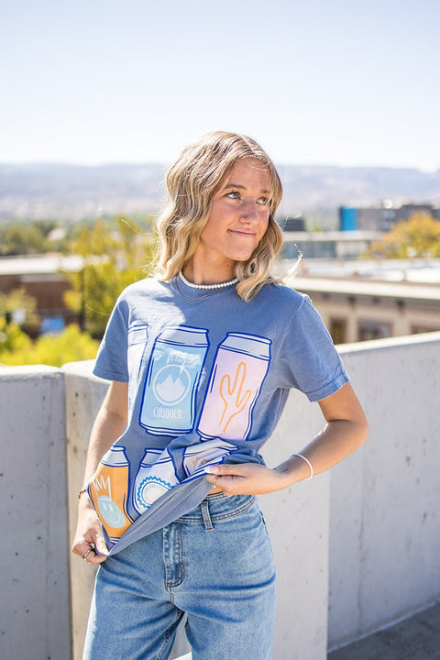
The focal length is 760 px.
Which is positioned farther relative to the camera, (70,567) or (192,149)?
(70,567)

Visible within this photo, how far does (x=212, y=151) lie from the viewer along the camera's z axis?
6.15ft

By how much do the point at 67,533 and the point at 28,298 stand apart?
75.7 metres

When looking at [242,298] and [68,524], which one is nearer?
[242,298]

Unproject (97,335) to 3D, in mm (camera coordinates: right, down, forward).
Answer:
(-11320, 488, 70227)

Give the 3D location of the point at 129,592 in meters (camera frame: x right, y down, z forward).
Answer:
(-0.22, 0.65, 1.82)

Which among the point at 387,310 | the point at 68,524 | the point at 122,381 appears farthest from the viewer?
the point at 387,310

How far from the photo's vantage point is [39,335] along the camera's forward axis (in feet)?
243

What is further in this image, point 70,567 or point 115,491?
point 70,567

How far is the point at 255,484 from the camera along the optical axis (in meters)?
1.74

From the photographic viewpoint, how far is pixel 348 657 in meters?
3.58

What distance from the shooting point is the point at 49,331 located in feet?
241

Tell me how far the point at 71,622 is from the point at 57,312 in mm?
76923

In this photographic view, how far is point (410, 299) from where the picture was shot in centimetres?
2576

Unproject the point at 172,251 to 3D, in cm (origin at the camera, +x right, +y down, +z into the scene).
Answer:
(-12, -21, 202)

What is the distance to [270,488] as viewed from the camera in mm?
1765

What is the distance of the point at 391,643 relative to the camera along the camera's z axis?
370cm

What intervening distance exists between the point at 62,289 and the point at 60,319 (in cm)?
425

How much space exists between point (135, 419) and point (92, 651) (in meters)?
0.59

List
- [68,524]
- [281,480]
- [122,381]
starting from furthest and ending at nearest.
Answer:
[68,524] → [122,381] → [281,480]

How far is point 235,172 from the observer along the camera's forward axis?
73.4 inches

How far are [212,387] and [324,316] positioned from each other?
28.9 metres

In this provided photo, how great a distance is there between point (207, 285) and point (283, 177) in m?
0.44
